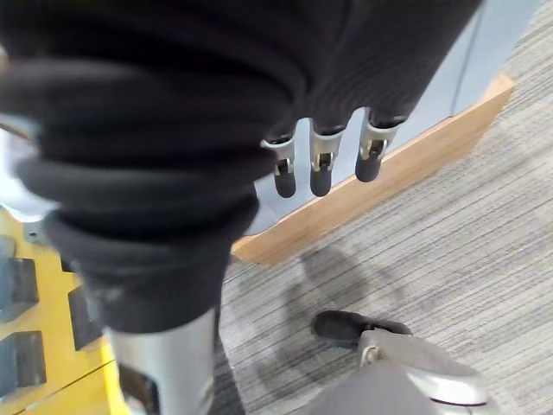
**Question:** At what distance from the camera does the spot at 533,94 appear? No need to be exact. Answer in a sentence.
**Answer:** The spot at 533,94 is at a depth of 55 centimeters.

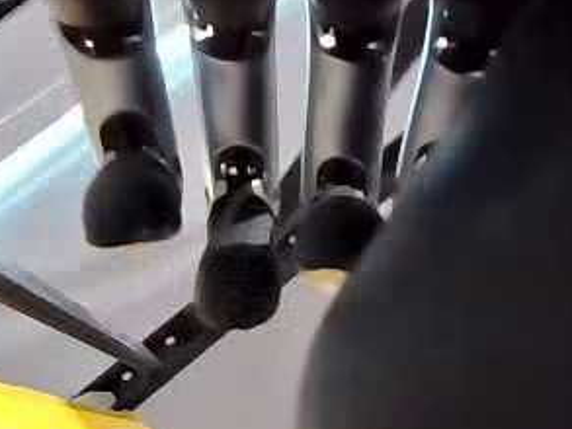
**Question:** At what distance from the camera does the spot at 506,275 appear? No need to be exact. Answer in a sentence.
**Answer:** The spot at 506,275 is at a depth of 7 centimeters.

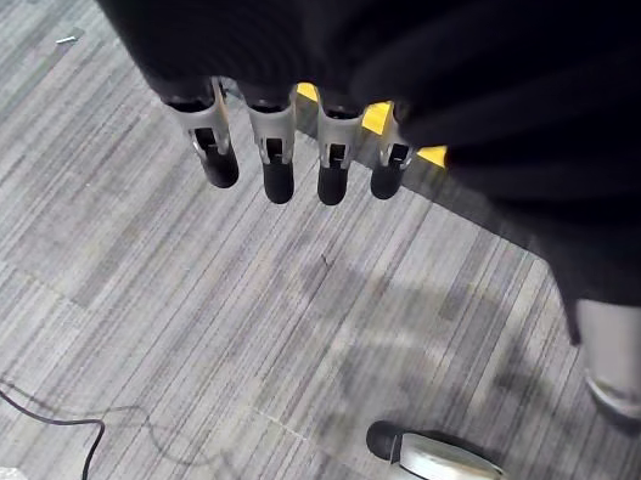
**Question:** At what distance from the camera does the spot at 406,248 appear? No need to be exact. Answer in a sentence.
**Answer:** The spot at 406,248 is at a depth of 66 centimeters.

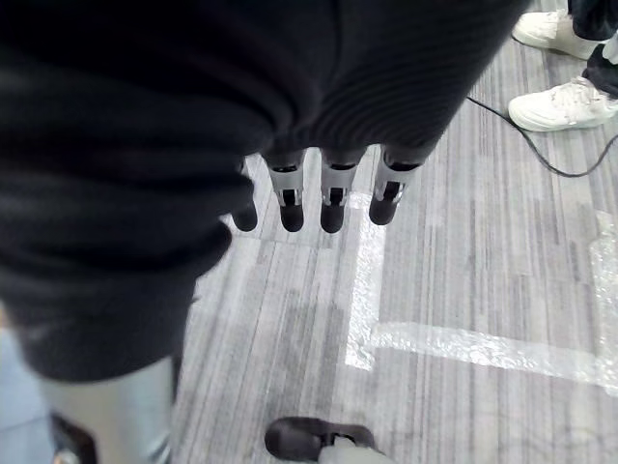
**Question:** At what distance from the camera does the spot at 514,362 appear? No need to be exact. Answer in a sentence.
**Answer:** The spot at 514,362 is at a depth of 55 centimeters.

